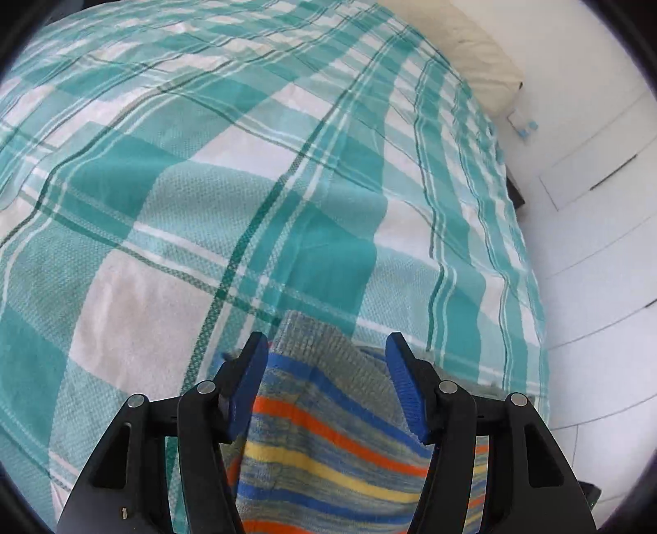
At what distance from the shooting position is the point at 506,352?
274 millimetres

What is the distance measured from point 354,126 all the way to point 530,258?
1.429 metres

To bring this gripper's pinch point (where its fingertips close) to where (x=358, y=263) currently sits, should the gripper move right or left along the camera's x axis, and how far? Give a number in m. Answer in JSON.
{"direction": "right", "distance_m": 0.026}

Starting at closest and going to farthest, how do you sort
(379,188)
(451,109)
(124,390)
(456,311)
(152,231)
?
(124,390)
(152,231)
(456,311)
(379,188)
(451,109)

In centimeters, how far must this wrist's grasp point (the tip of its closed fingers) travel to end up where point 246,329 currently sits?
4.8

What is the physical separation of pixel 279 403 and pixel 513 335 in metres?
0.362

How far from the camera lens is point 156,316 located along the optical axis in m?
0.118

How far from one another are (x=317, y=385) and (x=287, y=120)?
0.269 metres

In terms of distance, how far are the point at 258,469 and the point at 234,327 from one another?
0.280 feet

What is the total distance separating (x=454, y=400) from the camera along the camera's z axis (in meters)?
0.065

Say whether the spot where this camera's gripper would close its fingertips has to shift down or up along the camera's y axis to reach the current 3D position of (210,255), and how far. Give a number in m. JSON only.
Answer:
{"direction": "up", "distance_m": 0.045}

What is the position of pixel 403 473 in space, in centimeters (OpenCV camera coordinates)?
(6.1, 15.6, 14.4)

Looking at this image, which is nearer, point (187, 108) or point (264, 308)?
point (264, 308)

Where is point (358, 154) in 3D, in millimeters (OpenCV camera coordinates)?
(40, -143, 284)

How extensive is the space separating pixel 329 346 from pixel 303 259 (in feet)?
0.200

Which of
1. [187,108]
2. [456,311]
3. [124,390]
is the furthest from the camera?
[456,311]

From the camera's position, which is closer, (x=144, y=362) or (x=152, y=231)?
(x=144, y=362)

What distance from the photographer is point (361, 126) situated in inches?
13.18

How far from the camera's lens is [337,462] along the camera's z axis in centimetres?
12.8

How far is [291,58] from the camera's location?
0.367m

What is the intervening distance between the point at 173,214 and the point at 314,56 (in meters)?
0.557

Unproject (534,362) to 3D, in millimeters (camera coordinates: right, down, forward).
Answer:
(369, 159, 313)

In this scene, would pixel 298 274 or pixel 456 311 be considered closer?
pixel 298 274

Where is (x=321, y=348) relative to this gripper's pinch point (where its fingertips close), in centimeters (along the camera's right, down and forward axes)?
(-0.2, 1.1, 1.7)

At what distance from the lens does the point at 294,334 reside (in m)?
0.144

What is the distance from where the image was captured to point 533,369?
12.01 inches

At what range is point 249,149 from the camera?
19.8 centimetres
